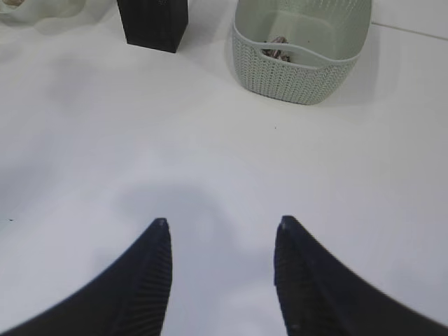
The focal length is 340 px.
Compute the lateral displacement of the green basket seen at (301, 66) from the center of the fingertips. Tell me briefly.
Close to 9 cm to the right.
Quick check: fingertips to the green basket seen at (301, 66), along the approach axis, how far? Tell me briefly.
27 cm more.
